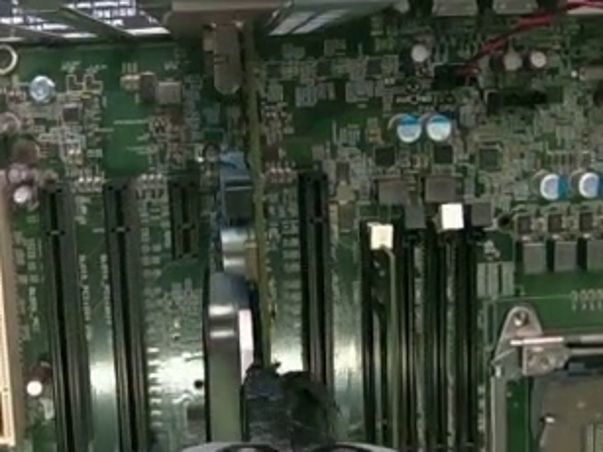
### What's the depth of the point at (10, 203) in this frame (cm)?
Roughly 23.9 centimetres

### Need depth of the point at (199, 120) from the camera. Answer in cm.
Roughly 24.3 centimetres

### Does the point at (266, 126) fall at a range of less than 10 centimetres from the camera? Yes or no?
No

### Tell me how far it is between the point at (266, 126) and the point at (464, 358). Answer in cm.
Roughly 10.1 centimetres

